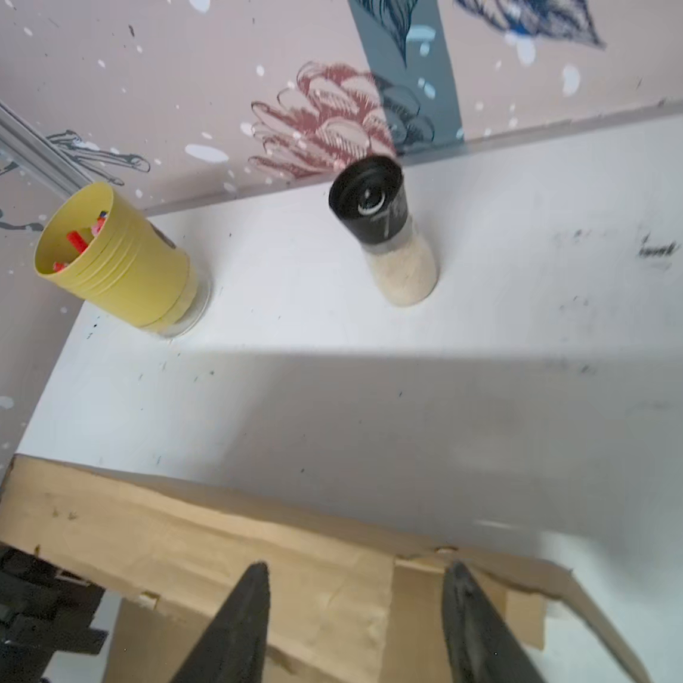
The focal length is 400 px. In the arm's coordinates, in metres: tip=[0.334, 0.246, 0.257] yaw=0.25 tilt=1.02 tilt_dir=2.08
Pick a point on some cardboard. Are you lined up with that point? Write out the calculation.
Cardboard: at (164, 540)
Spot straight below the gripper: (408, 583)
Error right in the picture ≈ -0.117 m
Error up in the picture ≈ 0.016 m
Picture right, in the arm's axes = (cos(yaw), sin(yaw)) = (cos(0.25), sin(0.25)) = (0.969, 0.247)
Picture up, in the arm's axes = (-sin(yaw), cos(yaw)) = (-0.247, 0.969)
Move = error right × picture right + error up × picture up = -0.117 × (0.969, 0.247) + 0.016 × (-0.247, 0.969) = (-0.117, -0.013) m
New position = tip + move = (0.334, 0.246) + (-0.117, -0.013) = (0.217, 0.233) m
Distance to move = √((-0.117)² + (-0.013)²) = 0.118 m
Lined up (within 0.02 m)? 0.118 ≥ 0.02, so no
